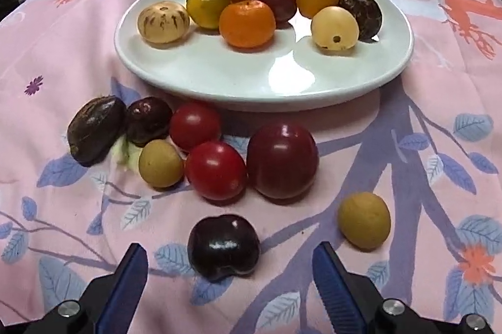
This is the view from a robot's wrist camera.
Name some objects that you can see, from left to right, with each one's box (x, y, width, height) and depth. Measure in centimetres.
dark cherry: [67, 96, 59, 70], 17.4 cm
dark cherry: [125, 97, 48, 50], 18.2 cm
pale yellow fruit: [137, 0, 53, 44], 22.5 cm
pale yellow fruit: [138, 139, 46, 50], 16.1 cm
red cherry tomato: [169, 102, 52, 50], 16.9 cm
red cherry tomato: [185, 141, 62, 60], 15.0 cm
dark cherry: [188, 214, 72, 68], 13.0 cm
orange tangerine: [219, 0, 57, 49], 21.3 cm
dark cherry: [246, 122, 73, 78], 14.4 cm
pale yellow fruit: [311, 6, 48, 45], 20.5 cm
pale yellow fruit: [338, 192, 53, 59], 13.2 cm

